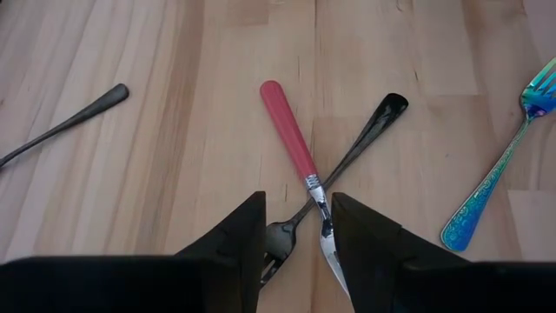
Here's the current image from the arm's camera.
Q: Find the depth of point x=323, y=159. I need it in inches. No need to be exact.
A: 9
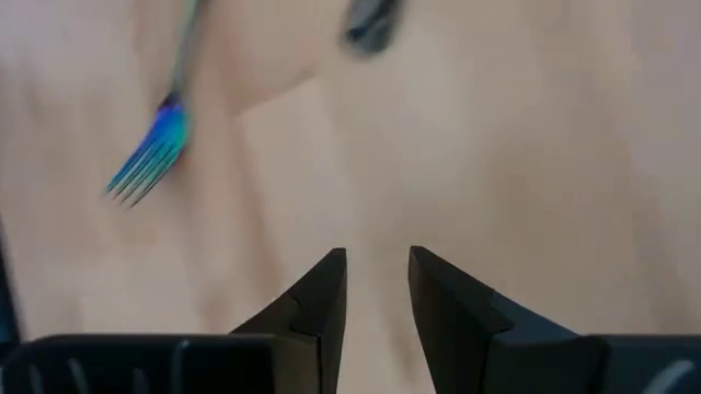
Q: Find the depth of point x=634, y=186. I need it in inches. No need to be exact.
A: 4
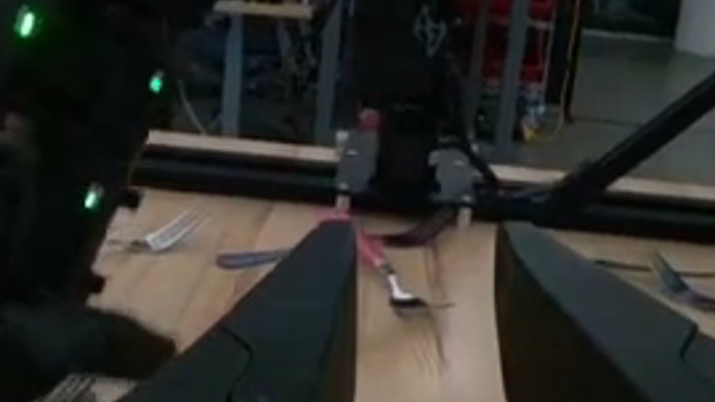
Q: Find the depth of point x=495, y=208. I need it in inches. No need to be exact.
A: 30
